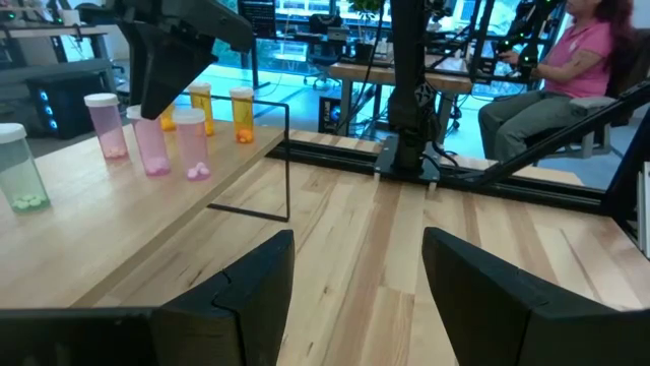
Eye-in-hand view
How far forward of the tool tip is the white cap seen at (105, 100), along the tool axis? About 0.218 m
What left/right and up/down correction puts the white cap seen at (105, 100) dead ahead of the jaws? Left 0.221 m; up 0.027 m
